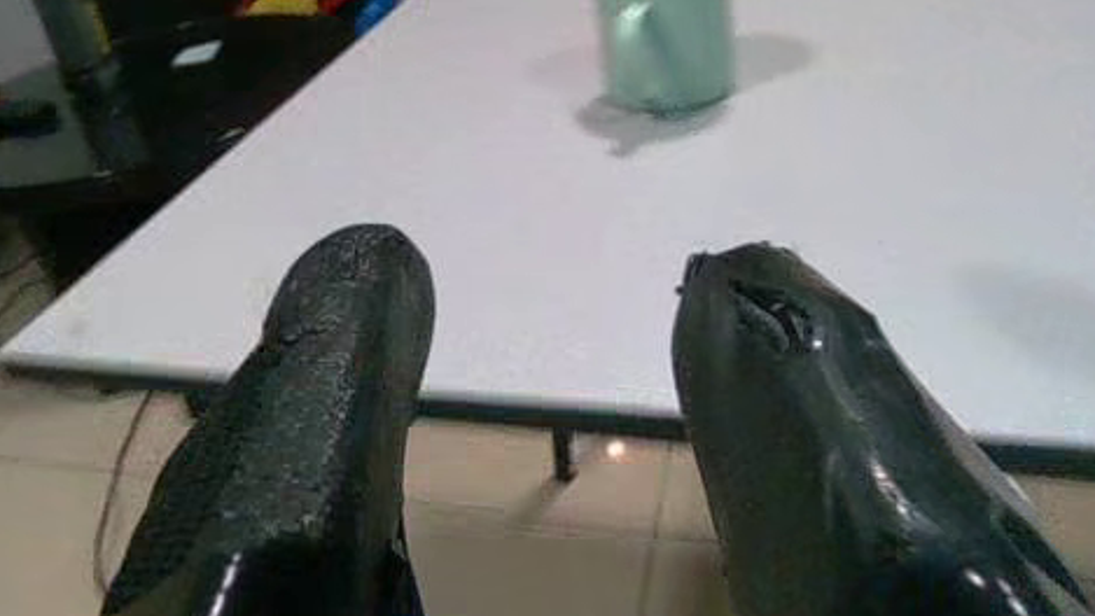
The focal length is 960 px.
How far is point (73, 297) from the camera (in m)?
0.47
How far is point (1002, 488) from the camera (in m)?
0.06
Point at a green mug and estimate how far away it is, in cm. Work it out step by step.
Location: (666, 29)
Edge pixels: (599, 34), (732, 26)
Span in the image = √((732 - 599)² + (34 - 26)²) = 133 px
Physical span ≈ 7.1 cm
Distance = focal length × physical span / span in the image = 960 × 7.1 / 133 = 51.2 cm
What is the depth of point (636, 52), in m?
0.51
